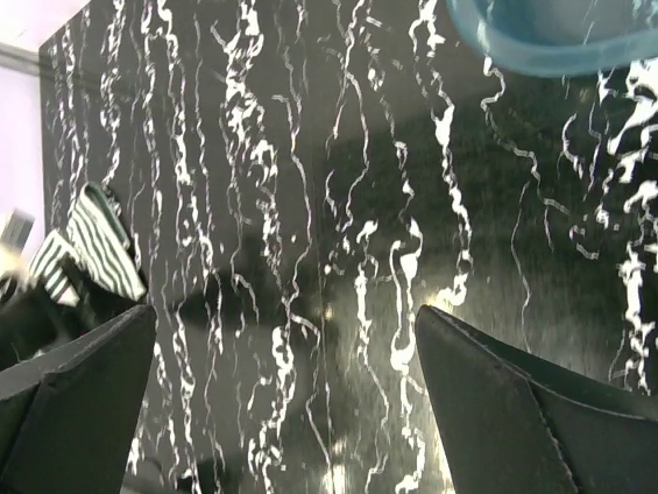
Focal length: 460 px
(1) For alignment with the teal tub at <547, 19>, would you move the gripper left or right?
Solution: right
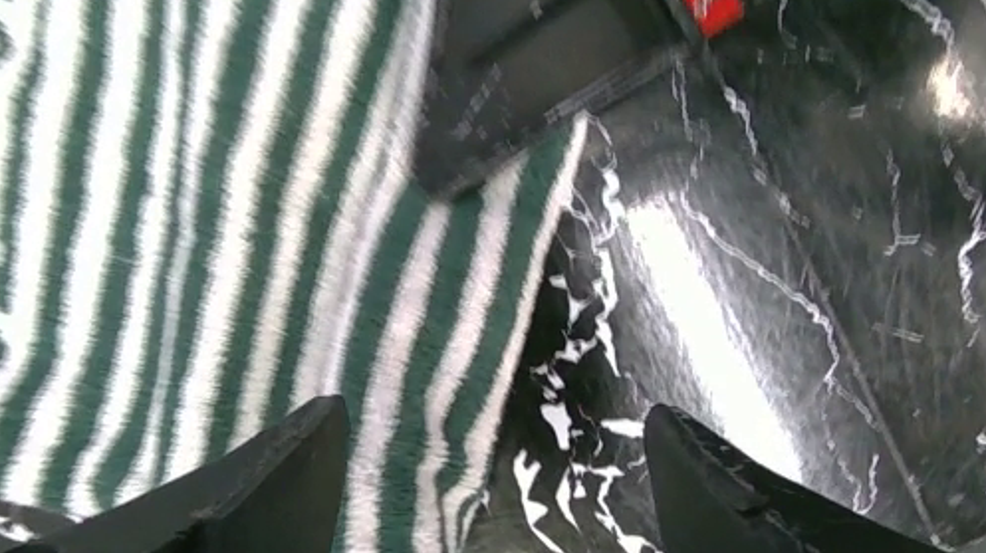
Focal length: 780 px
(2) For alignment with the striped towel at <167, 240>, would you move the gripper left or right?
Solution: left
